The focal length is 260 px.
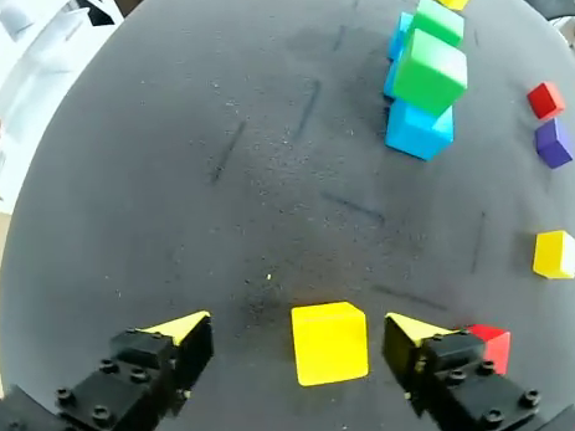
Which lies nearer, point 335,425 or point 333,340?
point 333,340

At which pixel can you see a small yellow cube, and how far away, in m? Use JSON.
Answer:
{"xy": [329, 344], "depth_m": 0.090}

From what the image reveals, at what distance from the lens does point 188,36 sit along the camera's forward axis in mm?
160

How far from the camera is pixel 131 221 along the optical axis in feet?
0.433

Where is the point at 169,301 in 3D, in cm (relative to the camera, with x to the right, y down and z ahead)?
(-6.3, 4.5, 12.4)

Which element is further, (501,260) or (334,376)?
(501,260)

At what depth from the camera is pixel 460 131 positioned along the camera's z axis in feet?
0.486

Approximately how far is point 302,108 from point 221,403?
17.6 cm

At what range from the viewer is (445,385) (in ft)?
0.172

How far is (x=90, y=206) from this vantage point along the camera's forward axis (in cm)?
13.3

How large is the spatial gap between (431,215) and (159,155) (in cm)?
16.4

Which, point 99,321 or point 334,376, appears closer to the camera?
point 334,376

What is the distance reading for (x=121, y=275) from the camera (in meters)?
0.126

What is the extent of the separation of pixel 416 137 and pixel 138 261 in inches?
6.57

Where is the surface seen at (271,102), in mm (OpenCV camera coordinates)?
(-10, -68, 148)

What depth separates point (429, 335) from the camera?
0.076m

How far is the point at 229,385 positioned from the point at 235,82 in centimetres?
17.9

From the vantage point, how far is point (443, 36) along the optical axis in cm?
10.3
